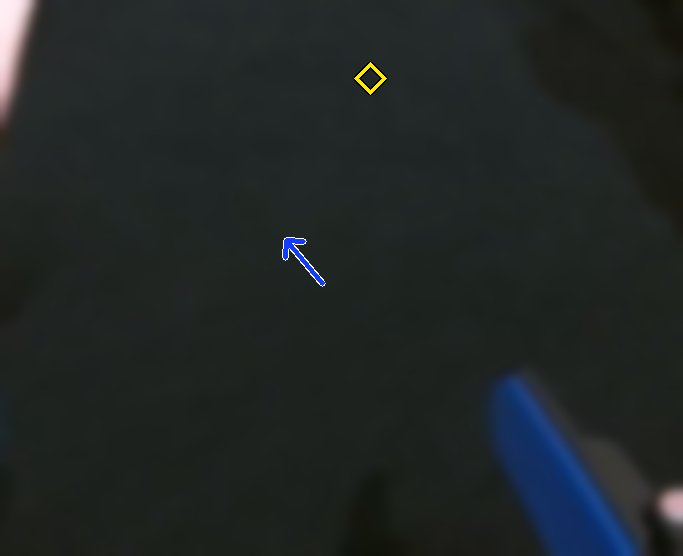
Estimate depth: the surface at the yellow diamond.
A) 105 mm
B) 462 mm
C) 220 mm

C)

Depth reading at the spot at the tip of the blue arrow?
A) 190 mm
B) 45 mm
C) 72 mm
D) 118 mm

A)

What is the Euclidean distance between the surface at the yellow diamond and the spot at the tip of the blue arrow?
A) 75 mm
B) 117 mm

A)

